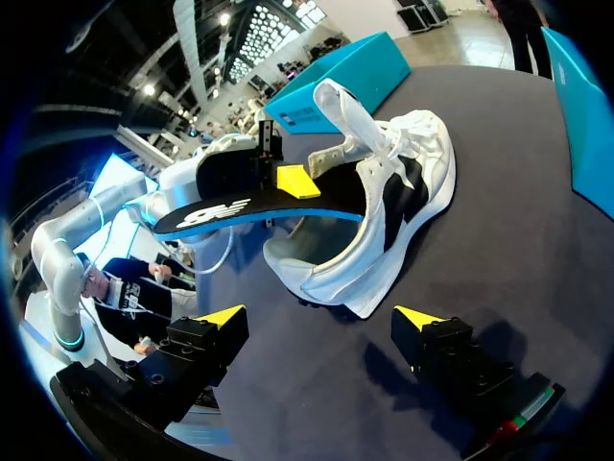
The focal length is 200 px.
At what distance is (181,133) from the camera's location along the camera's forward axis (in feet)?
16.489

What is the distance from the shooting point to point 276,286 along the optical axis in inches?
12.85

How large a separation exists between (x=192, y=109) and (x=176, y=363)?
307.25 inches

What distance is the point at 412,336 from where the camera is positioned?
0.260 ft

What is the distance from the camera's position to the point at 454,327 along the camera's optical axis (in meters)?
0.068

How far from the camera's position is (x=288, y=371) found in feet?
0.762

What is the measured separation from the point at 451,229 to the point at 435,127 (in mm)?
123

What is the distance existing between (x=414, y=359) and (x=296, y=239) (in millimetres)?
144

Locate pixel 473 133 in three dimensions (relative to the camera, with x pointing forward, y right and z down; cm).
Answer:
(20.3, 22.4, -15.1)

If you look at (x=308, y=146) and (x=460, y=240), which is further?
(x=308, y=146)

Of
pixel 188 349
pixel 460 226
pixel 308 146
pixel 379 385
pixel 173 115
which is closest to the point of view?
pixel 188 349

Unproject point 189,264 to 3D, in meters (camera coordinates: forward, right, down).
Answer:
(3.542, -2.727, 0.591)

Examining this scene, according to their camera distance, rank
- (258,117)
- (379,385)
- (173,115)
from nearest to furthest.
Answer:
(379,385), (258,117), (173,115)

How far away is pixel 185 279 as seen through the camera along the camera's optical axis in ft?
8.854

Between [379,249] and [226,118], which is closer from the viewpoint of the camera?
[379,249]

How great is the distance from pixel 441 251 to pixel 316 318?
0.173m

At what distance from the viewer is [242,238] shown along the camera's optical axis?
49.9 centimetres

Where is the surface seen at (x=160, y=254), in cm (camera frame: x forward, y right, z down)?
(276.9, -285.4, 33.6)

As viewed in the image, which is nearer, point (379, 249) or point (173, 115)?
point (379, 249)

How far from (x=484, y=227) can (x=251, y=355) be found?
0.381 metres

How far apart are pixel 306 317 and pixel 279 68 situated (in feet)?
24.520

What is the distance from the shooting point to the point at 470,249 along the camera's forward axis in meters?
0.163

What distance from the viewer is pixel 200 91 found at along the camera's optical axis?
4666mm
